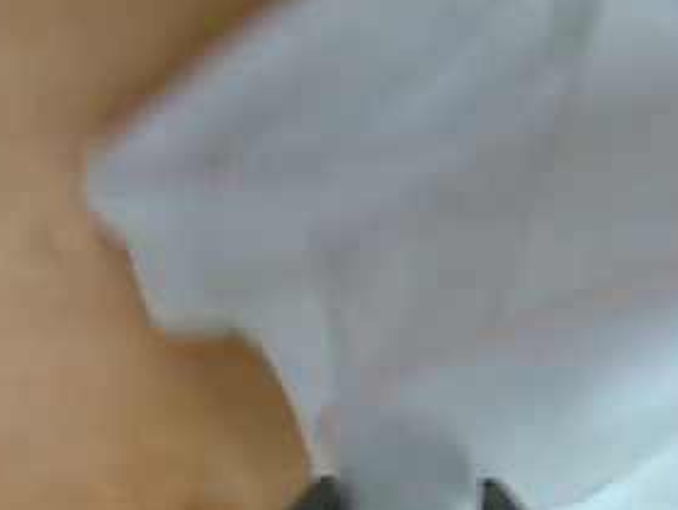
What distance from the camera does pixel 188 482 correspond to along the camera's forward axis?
29.2 centimetres

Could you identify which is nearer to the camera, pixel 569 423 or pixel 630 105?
pixel 569 423

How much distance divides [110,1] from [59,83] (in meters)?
0.03

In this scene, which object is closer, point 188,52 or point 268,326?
point 188,52

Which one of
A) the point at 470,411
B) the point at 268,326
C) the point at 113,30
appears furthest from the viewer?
the point at 268,326

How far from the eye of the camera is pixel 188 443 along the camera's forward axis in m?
0.29

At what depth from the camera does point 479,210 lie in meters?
0.29

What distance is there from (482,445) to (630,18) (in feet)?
0.58

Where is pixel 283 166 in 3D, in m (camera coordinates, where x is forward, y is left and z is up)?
(0.273, 0.015, 0.024)

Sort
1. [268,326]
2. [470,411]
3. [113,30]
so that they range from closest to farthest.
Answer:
[470,411]
[113,30]
[268,326]

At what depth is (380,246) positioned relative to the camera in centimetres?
28.4

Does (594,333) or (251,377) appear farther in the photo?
(251,377)

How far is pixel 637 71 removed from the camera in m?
0.29

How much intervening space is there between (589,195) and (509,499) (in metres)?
0.18

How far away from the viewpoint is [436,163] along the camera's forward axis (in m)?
0.28

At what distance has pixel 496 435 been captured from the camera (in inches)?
5.88

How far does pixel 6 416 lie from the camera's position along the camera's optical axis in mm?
276

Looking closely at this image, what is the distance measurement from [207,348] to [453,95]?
10.2cm

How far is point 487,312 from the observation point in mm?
296

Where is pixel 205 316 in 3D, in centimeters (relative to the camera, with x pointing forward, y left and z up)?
(28.0, 3.8, -1.9)

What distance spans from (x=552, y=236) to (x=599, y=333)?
145mm

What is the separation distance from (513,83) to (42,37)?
0.419 ft

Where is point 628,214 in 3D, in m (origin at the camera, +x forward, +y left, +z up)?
(0.297, -0.091, 0.013)
